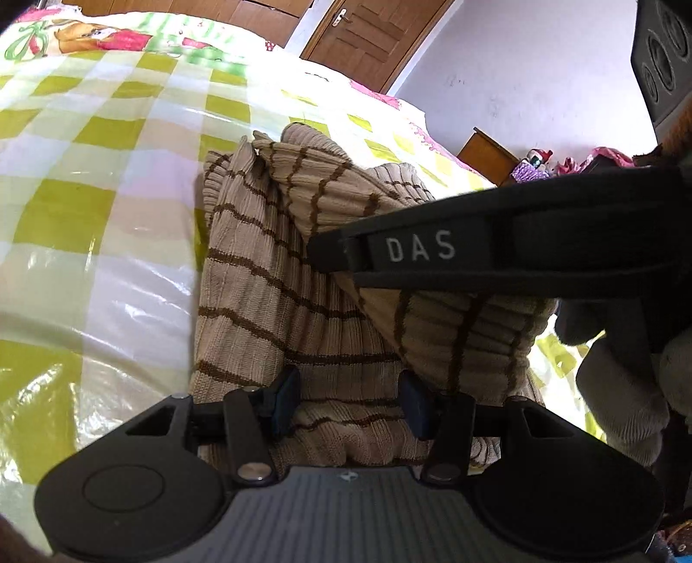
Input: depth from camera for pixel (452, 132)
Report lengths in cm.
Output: 205.3
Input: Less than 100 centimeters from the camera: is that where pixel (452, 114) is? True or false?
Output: False.
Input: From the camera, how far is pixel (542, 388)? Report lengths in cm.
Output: 24.7
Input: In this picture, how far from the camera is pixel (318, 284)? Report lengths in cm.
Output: 15.9
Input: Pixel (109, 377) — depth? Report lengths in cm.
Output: 9.3
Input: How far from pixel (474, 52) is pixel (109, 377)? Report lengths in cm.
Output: 288.6
